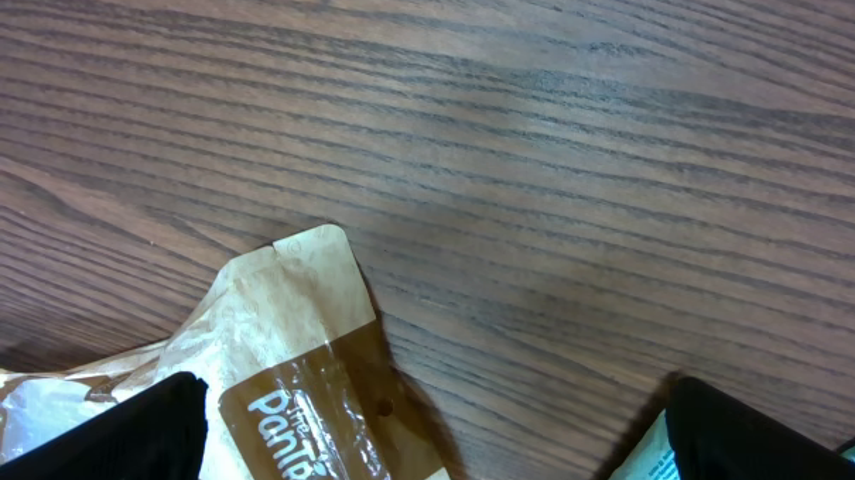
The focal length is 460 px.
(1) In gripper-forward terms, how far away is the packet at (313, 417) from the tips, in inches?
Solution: about 2.1 inches
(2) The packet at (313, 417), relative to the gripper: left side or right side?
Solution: left
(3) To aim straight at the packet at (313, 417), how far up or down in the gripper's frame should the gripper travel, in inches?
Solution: down 2.4 inches
